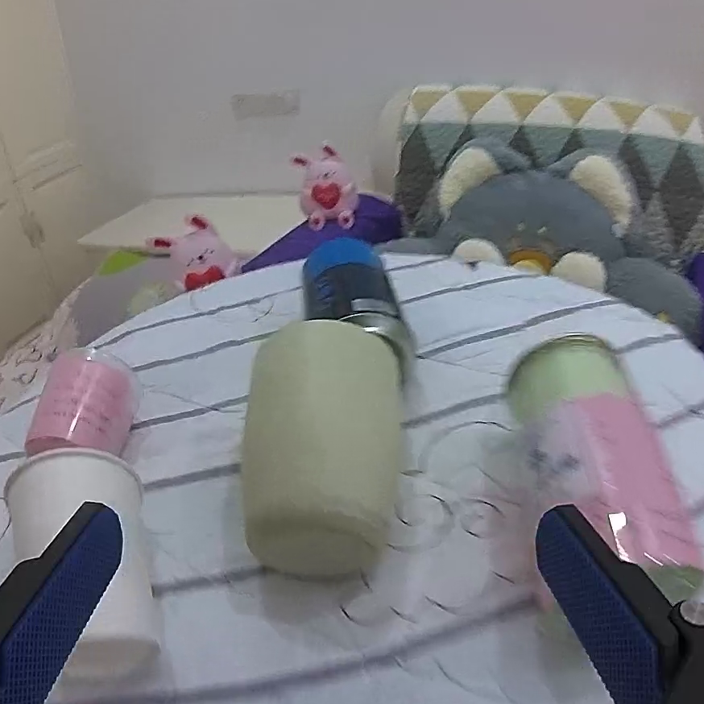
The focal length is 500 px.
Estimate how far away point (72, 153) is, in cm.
172.6
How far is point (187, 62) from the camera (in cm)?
132.9
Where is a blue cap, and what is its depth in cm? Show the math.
Pixel: (341, 250)
Edge pixels: (306, 259), (373, 251)
Size in pixels = sqrt((373 - 306)**2 + (259 - 251)**2) = 67 px
True size ~ 4.8 cm
Depth = focal length * true size / size in pixels = 500 * 4.8 / 67 = 35.8 cm
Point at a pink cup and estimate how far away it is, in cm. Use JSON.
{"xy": [86, 407], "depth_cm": 26.3}
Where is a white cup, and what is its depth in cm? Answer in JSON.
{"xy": [46, 490], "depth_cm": 18.5}
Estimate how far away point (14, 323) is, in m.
1.697
